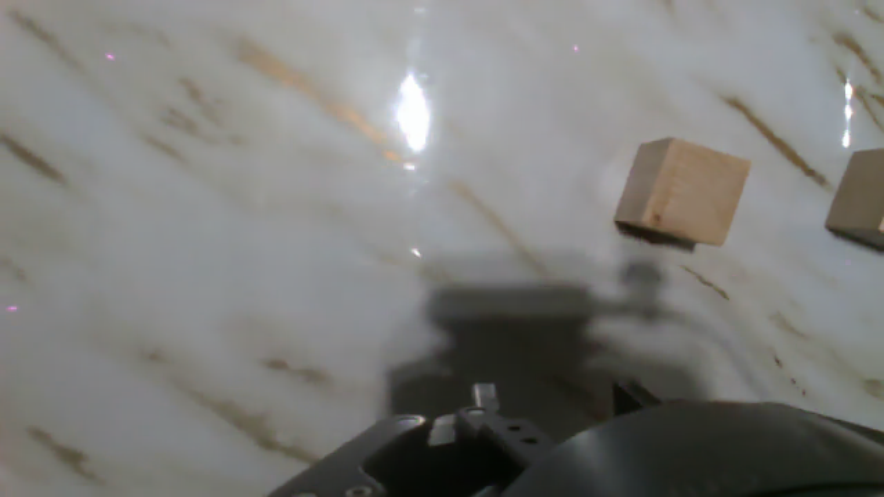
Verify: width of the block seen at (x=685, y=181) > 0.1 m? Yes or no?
no
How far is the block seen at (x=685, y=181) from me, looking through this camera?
~0.339 m
